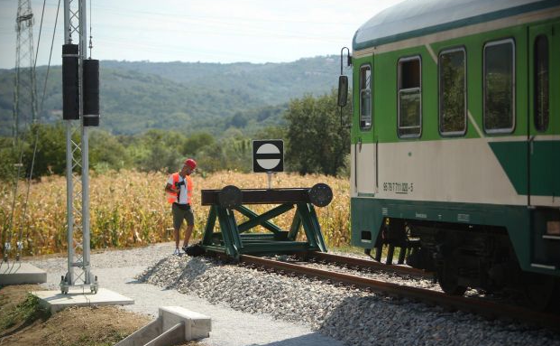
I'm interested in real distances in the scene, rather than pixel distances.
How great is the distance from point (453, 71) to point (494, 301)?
3053mm

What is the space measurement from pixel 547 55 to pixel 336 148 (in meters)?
46.5

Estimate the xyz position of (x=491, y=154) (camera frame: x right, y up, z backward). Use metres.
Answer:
(2.33, 0.21, -9.83)

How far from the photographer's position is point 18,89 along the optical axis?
115 feet

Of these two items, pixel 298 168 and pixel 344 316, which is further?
pixel 298 168

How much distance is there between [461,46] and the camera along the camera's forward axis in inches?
411

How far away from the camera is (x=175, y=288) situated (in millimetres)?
15630

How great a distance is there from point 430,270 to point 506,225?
7.53ft

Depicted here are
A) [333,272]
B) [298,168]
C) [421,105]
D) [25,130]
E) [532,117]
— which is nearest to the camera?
[532,117]

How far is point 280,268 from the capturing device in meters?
15.5

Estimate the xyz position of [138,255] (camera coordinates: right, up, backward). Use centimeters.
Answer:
(-330, -191, -2079)

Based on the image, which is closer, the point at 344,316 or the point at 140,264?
the point at 344,316

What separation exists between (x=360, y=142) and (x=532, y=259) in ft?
12.4

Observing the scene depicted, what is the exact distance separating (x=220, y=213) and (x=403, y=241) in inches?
230

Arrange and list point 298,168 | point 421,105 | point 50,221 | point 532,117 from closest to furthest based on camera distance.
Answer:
1. point 532,117
2. point 421,105
3. point 50,221
4. point 298,168

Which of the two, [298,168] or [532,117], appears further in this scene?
[298,168]

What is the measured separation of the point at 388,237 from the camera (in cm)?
1227

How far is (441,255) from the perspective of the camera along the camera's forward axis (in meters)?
11.3

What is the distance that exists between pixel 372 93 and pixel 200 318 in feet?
12.5

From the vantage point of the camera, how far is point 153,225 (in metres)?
24.0

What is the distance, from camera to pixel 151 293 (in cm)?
1532

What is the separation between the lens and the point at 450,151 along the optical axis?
10.6 metres

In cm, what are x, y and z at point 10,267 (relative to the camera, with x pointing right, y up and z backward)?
(-556, -195, -1838)
